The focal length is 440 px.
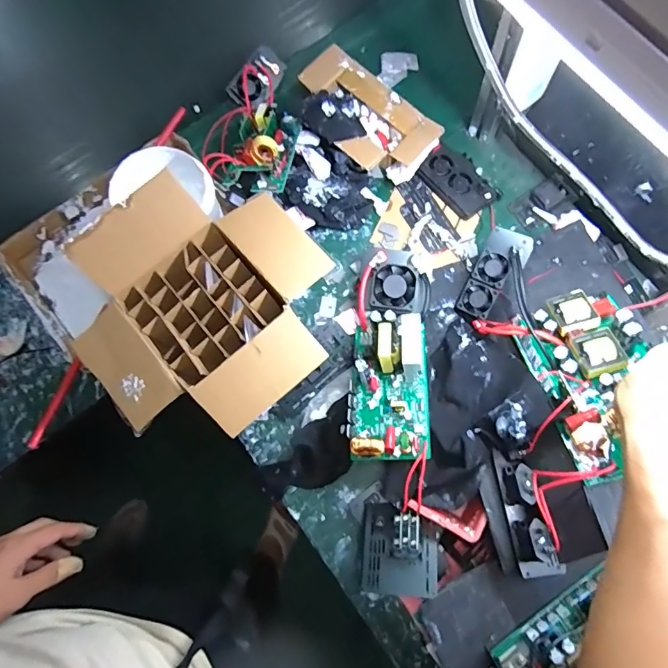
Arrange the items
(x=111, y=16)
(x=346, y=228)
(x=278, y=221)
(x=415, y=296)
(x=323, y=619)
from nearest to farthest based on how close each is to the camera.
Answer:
(x=278, y=221) < (x=415, y=296) < (x=346, y=228) < (x=323, y=619) < (x=111, y=16)

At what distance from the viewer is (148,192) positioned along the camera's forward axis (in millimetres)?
499

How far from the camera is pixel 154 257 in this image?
531 mm

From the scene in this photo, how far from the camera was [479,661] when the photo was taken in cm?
47.7

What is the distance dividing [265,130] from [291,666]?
36.33 inches

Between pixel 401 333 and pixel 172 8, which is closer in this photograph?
pixel 401 333

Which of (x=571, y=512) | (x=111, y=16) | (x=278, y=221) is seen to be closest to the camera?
(x=571, y=512)

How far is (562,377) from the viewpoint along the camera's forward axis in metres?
0.457

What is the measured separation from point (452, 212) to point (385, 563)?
1.624 ft

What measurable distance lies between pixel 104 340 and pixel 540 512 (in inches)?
20.28

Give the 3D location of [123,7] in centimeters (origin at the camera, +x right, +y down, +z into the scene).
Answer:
(-65.0, -102.2, 145.1)

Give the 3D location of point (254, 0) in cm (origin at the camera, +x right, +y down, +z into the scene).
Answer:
(-26.5, -114.1, 155.1)

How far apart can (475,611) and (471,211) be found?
0.533 m

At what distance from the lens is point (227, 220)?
0.542m

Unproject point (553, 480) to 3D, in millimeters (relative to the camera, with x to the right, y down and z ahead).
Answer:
(226, 151, 438)

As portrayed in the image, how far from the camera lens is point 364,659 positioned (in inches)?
30.77

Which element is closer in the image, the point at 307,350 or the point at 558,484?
the point at 558,484

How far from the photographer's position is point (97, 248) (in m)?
0.505

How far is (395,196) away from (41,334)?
1.860ft

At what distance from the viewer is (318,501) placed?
59.0 centimetres

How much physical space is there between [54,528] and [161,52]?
1.665 m

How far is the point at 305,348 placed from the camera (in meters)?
0.515
